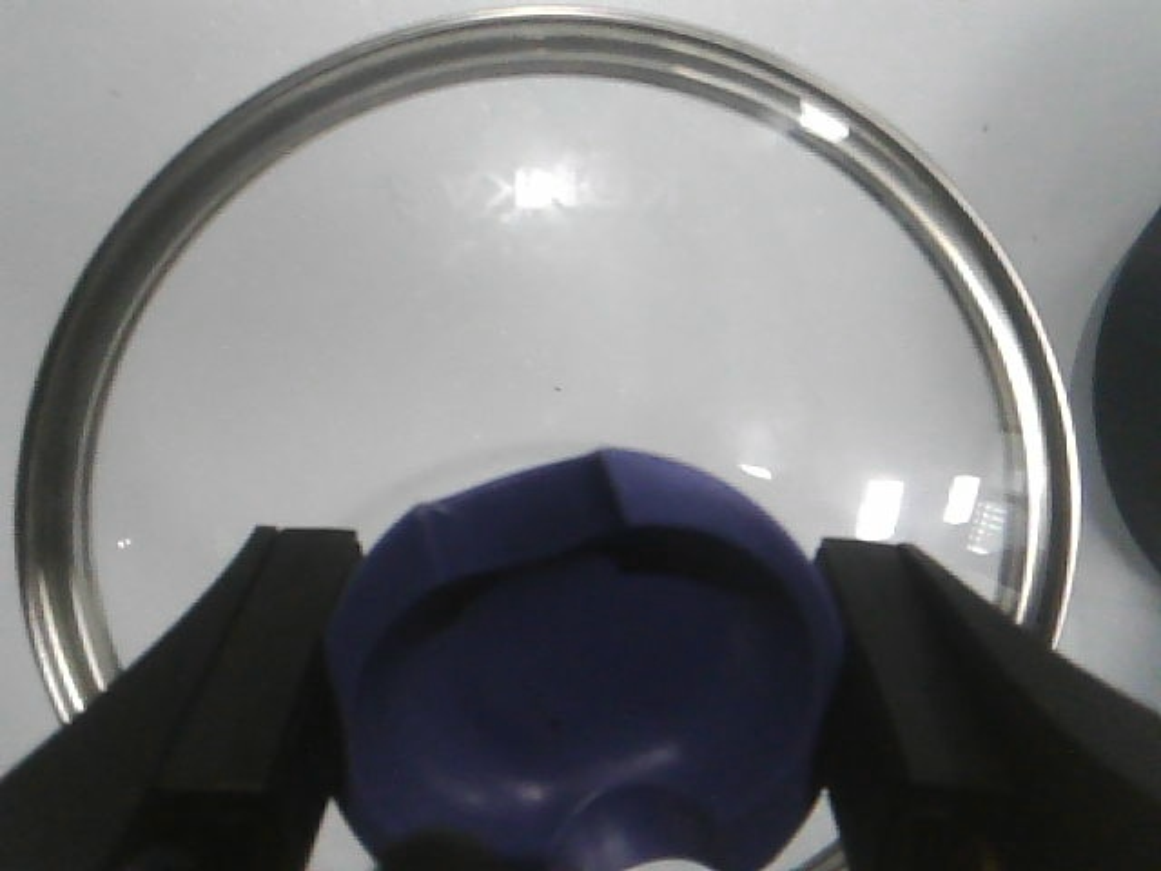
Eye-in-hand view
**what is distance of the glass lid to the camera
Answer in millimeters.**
247 mm

